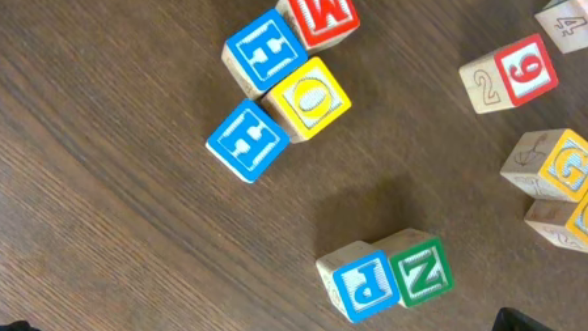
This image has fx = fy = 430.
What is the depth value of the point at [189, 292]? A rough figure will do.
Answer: roughly 23 centimetres
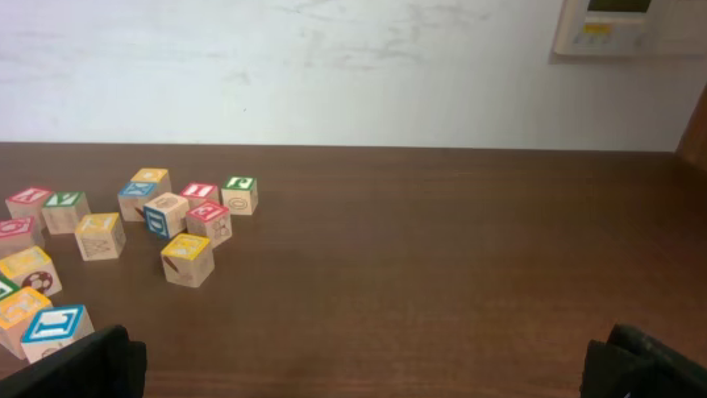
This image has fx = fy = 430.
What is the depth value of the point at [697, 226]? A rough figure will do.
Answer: roughly 48 centimetres
